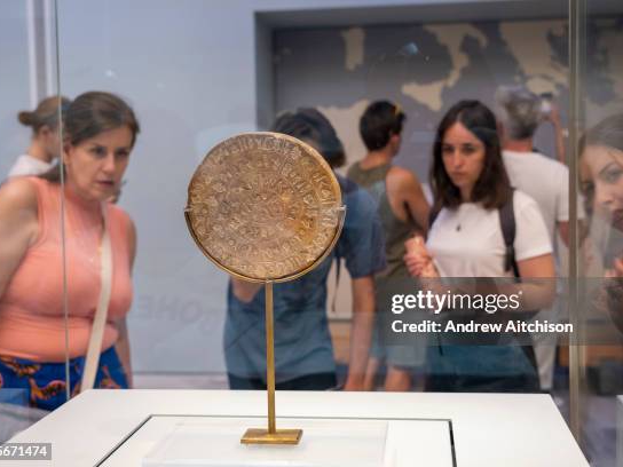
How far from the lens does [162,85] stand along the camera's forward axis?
2.91 metres

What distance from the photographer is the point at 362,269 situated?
111 inches

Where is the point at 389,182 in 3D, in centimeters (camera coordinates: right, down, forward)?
(25, -16, 281)

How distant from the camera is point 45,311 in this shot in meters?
2.89

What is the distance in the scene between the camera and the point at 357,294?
2837 millimetres

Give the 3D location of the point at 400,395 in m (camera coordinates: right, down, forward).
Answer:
(0.25, 0.46, 2.54)

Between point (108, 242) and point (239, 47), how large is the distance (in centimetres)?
78

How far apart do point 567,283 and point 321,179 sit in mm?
1091

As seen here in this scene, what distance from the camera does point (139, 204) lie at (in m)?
2.95

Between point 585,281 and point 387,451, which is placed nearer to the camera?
point 387,451

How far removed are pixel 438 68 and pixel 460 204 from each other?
43 centimetres

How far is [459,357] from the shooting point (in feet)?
9.26

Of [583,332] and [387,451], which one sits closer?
[387,451]

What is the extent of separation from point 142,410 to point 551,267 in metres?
1.30

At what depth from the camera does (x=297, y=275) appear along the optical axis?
2.06 m

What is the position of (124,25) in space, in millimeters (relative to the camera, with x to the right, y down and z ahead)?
(-616, -683, 2924)

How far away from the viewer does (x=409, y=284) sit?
279 cm

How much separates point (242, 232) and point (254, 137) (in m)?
0.22

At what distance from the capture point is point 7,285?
2.86m

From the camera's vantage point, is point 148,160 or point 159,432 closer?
point 159,432

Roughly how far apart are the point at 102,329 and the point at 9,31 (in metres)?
1.04
